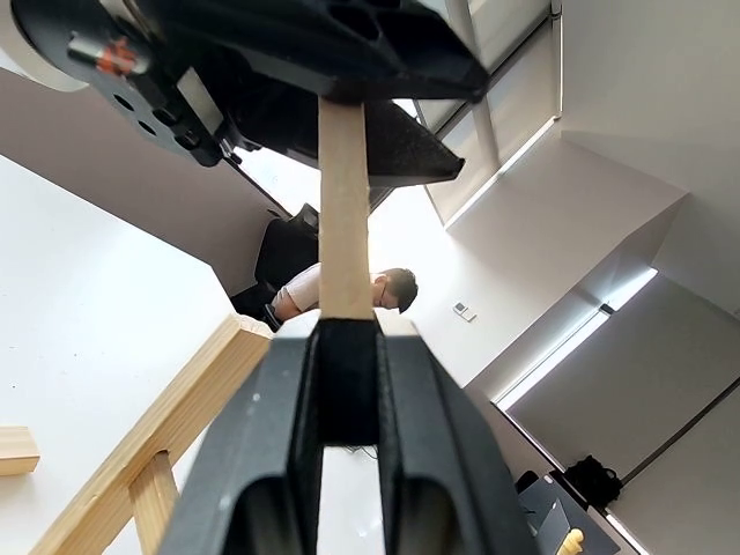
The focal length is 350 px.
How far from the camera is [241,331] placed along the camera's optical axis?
21.2 cm

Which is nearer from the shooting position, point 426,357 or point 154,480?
point 426,357

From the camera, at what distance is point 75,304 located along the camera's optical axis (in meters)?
0.468

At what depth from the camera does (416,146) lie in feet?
0.371

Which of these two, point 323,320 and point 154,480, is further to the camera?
point 154,480

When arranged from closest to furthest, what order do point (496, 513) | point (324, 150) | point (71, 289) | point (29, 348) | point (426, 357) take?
point (496, 513) → point (426, 357) → point (324, 150) → point (29, 348) → point (71, 289)

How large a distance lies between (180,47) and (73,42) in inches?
1.06

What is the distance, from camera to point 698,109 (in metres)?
1.480

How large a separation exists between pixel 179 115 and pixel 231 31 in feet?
0.081

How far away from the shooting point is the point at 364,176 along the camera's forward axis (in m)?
0.098

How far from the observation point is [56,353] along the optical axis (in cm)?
38.7

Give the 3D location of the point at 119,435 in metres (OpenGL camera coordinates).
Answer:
(-0.252, -0.144, -0.370)

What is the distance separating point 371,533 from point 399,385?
62.9 centimetres

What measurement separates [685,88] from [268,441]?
7.165 feet

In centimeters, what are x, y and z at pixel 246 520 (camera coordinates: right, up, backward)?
(-1.6, -3.2, -5.1)

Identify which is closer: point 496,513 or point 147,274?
point 496,513

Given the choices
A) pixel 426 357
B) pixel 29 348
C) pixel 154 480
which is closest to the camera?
pixel 426 357

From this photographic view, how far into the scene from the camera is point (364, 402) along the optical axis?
0.081 m

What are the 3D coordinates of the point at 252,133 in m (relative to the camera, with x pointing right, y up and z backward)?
(-0.035, 0.054, -0.114)

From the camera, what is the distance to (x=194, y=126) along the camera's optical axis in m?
0.100

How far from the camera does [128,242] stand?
0.712 m

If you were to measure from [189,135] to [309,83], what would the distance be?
0.123 ft

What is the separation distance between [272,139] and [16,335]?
1.392ft
